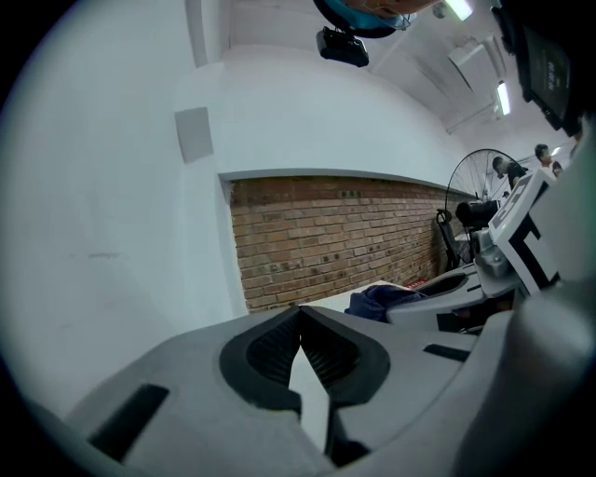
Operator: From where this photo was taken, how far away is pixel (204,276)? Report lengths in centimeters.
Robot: 49.2
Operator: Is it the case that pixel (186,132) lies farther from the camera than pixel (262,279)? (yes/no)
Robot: No
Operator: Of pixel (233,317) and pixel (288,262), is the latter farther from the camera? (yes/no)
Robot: Yes
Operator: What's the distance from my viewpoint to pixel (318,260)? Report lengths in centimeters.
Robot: 84.4
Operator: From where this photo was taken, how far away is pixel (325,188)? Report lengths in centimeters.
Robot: 88.6
